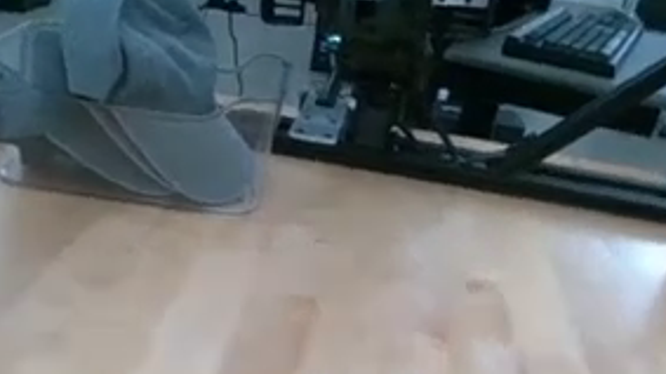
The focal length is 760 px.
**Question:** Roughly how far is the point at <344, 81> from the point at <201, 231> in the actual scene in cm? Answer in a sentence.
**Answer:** The Euclidean distance from the point at <344, 81> to the point at <201, 231> measures 27.1 centimeters.

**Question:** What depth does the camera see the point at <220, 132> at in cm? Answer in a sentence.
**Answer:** The point at <220, 132> sits 66.1 centimeters from the camera.

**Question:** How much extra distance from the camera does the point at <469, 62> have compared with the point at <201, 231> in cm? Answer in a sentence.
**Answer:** Relative to the camera, the point at <469, 62> is deeper than the point at <201, 231> by 48.8 centimeters.

